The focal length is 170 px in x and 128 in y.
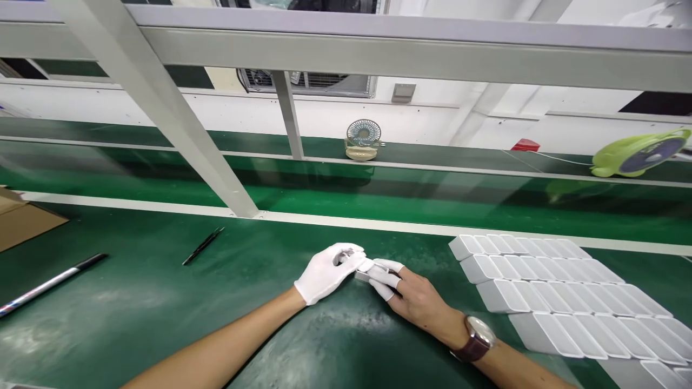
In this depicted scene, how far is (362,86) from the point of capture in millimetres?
1765

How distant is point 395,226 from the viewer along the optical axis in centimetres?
48.1

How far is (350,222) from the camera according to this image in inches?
19.58

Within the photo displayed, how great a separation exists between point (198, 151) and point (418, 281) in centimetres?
46.4

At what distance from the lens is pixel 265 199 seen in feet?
1.769

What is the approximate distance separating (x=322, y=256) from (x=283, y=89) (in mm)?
664

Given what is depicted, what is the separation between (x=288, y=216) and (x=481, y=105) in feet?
7.213

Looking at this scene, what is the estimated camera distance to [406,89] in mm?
1681

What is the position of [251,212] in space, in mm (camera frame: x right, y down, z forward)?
(-274, 62, 476)

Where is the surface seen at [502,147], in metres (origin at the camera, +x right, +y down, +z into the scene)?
(1.803, -0.758, 1.978)

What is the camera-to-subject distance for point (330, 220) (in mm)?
512

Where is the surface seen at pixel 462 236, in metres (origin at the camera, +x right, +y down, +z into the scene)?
(0.263, 0.123, 0.391)

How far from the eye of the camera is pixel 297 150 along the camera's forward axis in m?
0.754

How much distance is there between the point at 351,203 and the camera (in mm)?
557

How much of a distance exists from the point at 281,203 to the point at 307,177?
1.384 feet

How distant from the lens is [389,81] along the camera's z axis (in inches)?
64.54

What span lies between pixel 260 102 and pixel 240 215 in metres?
2.296
